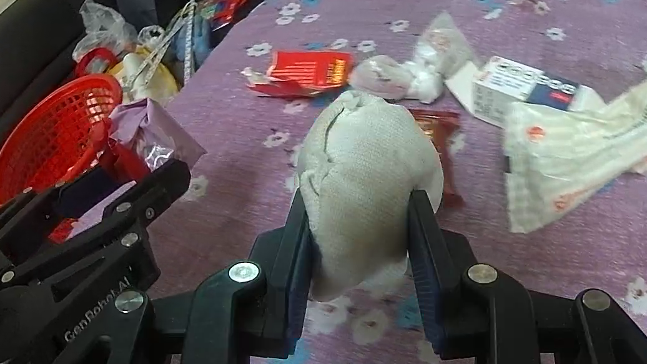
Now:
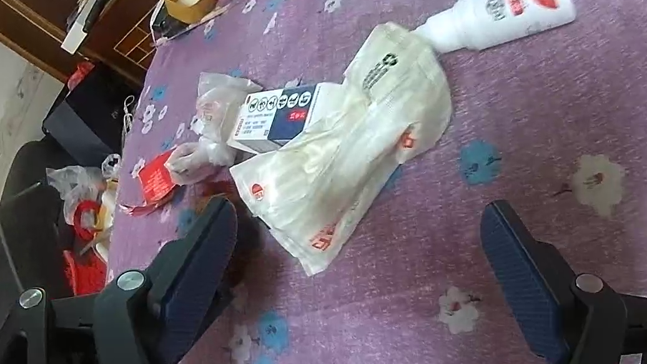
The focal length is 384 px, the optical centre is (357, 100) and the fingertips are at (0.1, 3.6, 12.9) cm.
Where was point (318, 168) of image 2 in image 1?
[588, 144]
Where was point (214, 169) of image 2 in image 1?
[403, 95]
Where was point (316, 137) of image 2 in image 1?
[594, 120]
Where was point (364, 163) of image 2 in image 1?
[634, 156]
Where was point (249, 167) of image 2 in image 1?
[532, 111]
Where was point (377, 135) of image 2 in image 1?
out of view
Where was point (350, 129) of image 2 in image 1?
[622, 128]
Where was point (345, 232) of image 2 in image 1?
[572, 207]
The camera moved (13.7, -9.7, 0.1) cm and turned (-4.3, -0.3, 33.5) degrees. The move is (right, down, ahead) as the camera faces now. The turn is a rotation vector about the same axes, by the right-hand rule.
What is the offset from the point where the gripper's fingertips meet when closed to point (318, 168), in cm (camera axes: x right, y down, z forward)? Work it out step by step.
Match in image 1: (588, 144)
Lens distortion: too large to triangulate
Depth ≈ 17.9 cm
Right of the camera ≈ -1.9 cm
Down from the camera ≈ 3.3 cm
From the fingertips = (right, down, depth) - fingertips = (-1.9, 3.3, 17.9) - (0.1, 3.6, 12.9) = (-2.0, -0.3, 5.0) cm
If I closed now, would that point be between the fingertips? no
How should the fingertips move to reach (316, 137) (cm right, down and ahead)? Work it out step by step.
Match in image 1: (594, 120)
Lens distortion: too large to triangulate
Depth ≈ 18.5 cm
Right of the camera = (x - centre x) · depth / focal length = (316 - 357) · 18.5 / 384 = -2.0 cm
Down from the camera = (y - centre y) · depth / focal length = (137 - 100) · 18.5 / 384 = 1.8 cm
From the fingertips = (right, down, depth) - fingertips = (-2.0, 1.8, 18.5) - (0.1, 3.6, 12.9) = (-2.1, -1.8, 5.6) cm
If I closed now, would that point be between the fingertips? no
